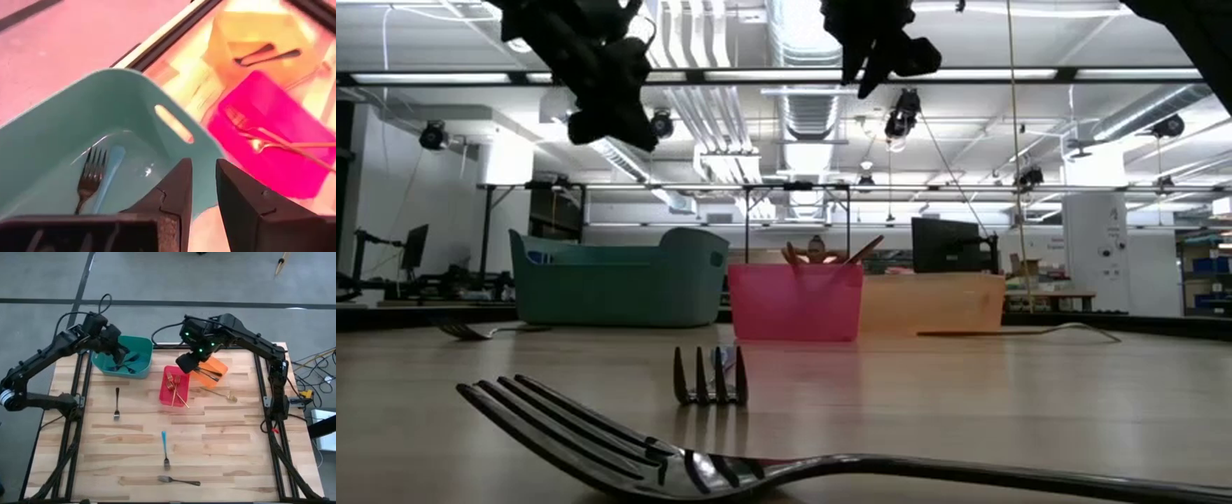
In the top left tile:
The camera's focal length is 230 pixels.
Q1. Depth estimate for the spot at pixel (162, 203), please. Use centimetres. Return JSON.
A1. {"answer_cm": 6.3}

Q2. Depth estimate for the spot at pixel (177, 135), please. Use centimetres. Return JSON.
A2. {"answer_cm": 27.1}

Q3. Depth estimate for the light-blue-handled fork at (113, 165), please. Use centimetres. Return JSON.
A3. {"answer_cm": 31.6}

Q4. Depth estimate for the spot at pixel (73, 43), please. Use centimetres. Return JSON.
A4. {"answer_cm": 140.5}

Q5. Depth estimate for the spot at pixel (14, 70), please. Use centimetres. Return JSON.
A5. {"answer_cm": 126.3}

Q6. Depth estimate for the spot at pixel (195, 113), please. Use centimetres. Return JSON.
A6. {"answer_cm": 38.2}

